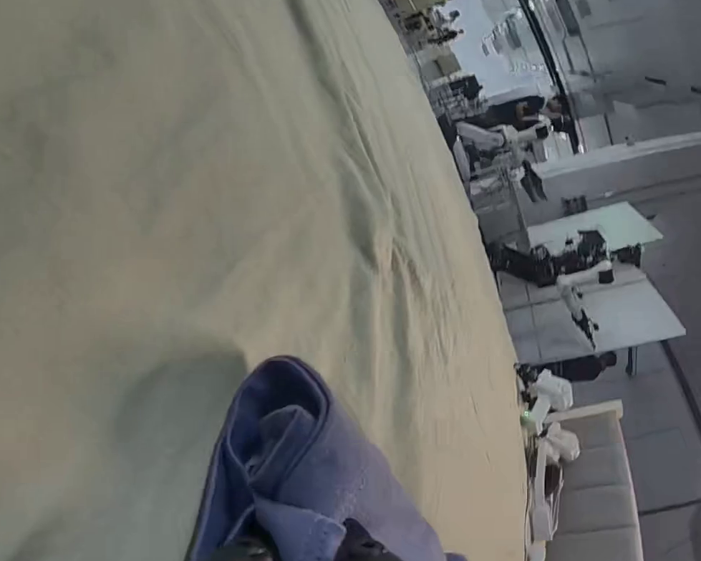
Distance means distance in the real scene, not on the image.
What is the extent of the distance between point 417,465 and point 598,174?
6372 millimetres

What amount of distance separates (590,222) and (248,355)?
186.77 inches

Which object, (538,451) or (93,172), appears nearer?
(93,172)

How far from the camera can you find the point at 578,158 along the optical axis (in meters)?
5.433

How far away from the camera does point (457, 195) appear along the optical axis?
2.716ft

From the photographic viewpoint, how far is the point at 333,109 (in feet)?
0.807

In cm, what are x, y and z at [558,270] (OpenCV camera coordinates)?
(152.4, -12.0, 276.9)

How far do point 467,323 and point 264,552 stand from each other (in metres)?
0.446

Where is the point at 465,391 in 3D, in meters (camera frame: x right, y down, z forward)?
(0.115, 0.106, 0.382)

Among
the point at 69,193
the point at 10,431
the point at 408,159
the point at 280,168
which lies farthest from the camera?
the point at 408,159

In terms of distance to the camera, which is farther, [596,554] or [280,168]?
[596,554]

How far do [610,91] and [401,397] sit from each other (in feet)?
26.316

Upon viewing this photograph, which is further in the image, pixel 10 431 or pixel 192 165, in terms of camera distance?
pixel 192 165

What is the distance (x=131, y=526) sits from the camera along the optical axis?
2.48 inches

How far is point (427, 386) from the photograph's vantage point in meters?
0.266

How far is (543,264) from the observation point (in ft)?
9.186

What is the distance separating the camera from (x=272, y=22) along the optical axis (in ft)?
0.676

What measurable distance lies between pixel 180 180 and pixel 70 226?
41mm

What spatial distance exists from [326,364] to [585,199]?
21.018ft

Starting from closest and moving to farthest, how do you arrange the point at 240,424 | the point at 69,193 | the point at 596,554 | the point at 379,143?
the point at 69,193 → the point at 240,424 → the point at 379,143 → the point at 596,554

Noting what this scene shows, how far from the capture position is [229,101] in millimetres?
144

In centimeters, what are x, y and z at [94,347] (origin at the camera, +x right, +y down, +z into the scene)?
(-5.2, 1.2, 7.1)

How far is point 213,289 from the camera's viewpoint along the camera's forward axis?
109 mm
